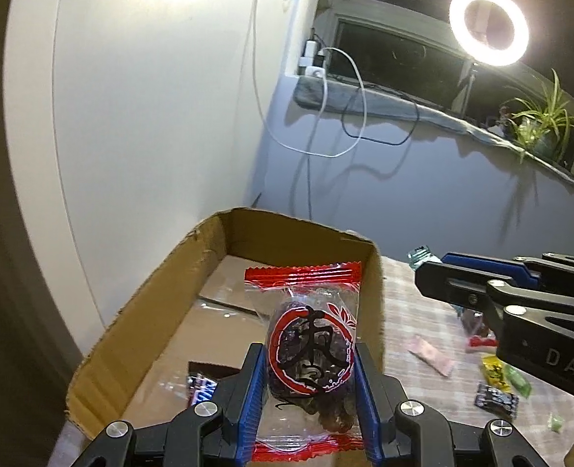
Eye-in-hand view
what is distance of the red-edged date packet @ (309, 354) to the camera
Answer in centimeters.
10.2 centimeters
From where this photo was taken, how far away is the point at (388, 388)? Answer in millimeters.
81 millimeters
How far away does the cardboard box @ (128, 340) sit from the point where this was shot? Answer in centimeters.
17.9 centimeters
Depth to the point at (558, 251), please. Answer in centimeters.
69.3 centimeters
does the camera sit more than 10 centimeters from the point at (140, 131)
yes
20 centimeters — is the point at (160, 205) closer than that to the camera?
no
